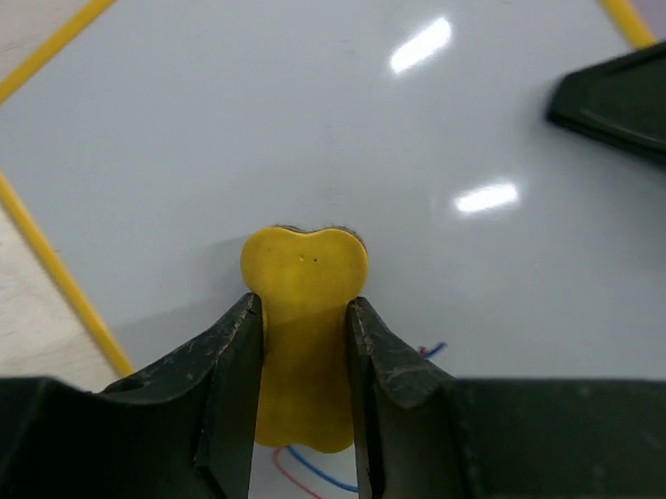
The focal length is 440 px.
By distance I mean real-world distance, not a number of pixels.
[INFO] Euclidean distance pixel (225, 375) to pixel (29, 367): 11.4 centimeters
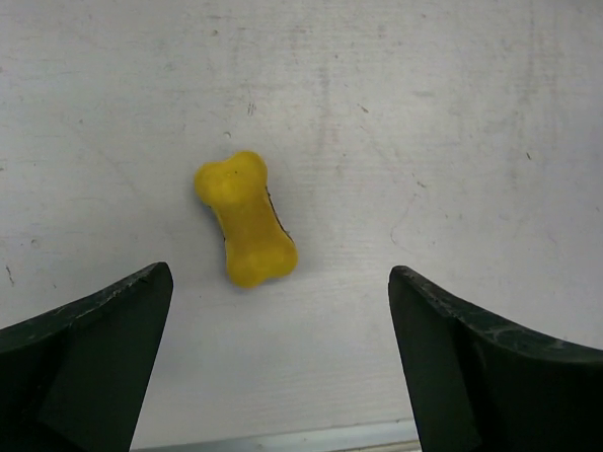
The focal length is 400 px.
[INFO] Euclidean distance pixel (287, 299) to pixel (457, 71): 17.2 centimeters
